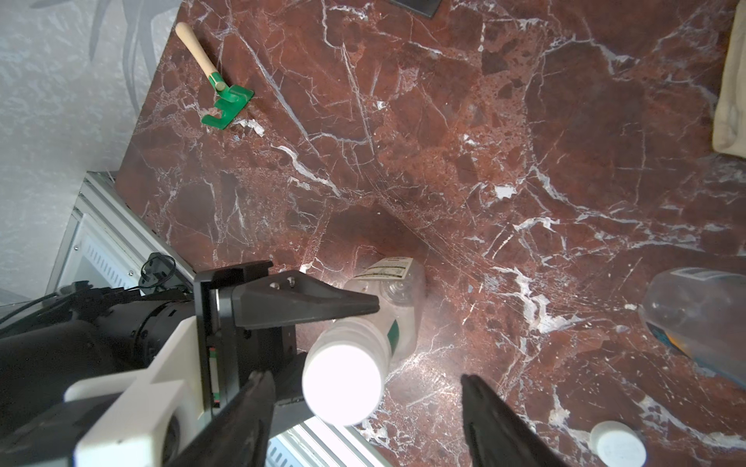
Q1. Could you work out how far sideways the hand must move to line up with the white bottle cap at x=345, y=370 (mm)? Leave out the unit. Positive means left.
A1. 9

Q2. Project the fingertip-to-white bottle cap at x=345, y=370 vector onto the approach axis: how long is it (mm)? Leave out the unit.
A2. 20

